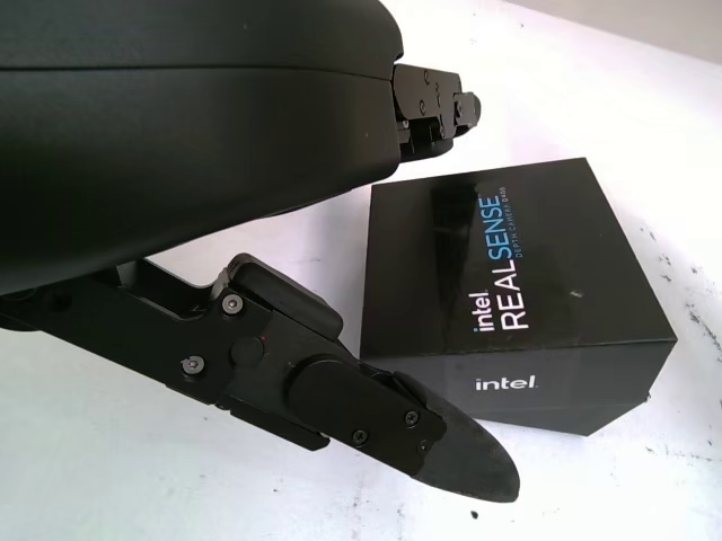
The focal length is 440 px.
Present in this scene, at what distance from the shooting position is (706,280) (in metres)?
0.317

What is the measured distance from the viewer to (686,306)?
0.964 feet

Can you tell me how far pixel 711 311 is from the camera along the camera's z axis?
29.7 centimetres

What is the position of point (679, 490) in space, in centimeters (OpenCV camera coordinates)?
(14.3, 10.1, 19.6)

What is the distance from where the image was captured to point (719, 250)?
0.342 meters

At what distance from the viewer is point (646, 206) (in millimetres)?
358

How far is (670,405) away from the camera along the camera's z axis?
9.05 inches

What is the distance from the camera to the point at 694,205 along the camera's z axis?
0.373 meters

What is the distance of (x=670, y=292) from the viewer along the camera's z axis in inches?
11.74

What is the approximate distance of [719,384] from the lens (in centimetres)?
25.2
